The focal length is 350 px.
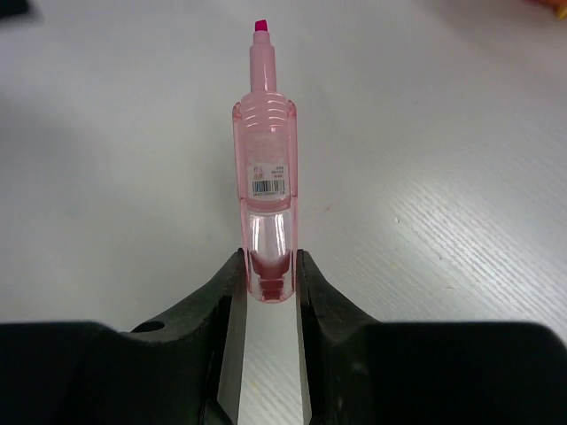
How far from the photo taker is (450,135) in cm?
22.4

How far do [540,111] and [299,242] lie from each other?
17.5 cm

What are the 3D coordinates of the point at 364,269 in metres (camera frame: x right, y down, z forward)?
(0.050, 0.034, 0.220)

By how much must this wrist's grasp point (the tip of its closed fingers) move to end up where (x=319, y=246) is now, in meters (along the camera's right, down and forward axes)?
(0.027, 0.001, 0.076)

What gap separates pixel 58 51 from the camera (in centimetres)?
26.7

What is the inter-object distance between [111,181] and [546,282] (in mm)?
290

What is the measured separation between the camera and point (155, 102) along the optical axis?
9.92 inches

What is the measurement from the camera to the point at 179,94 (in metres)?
0.250

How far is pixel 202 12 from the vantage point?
0.842 feet

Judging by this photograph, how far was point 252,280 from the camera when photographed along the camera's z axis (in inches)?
5.80

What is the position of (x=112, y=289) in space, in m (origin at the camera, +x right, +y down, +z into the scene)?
(-0.119, 0.051, 0.238)

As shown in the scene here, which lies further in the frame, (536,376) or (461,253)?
(461,253)

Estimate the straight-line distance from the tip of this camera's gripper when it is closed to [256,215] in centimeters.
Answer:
2.0

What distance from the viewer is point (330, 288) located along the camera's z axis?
102mm

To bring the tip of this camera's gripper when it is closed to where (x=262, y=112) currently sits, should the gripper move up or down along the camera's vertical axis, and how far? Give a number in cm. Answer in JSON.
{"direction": "up", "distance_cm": 6.3}

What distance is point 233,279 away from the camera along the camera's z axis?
110 millimetres

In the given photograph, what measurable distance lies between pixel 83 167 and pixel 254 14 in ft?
0.546

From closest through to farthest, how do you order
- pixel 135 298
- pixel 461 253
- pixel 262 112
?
pixel 262 112 < pixel 461 253 < pixel 135 298

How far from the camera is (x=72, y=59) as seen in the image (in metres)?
0.265

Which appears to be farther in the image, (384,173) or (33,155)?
(33,155)

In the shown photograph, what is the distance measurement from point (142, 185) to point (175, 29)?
0.119 meters

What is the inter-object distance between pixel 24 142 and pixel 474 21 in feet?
1.094

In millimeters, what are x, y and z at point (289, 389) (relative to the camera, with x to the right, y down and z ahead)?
(2, 108, 216)

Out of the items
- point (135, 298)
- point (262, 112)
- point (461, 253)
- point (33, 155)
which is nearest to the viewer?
point (262, 112)

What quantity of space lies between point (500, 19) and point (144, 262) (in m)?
0.288

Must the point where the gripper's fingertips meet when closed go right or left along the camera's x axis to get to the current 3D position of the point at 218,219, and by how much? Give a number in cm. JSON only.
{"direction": "left", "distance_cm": 4.0}

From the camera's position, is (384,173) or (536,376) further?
(384,173)
